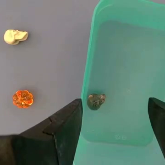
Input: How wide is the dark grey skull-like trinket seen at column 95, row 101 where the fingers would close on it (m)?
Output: 0.023 m
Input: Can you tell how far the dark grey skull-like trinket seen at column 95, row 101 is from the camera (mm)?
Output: 194 mm
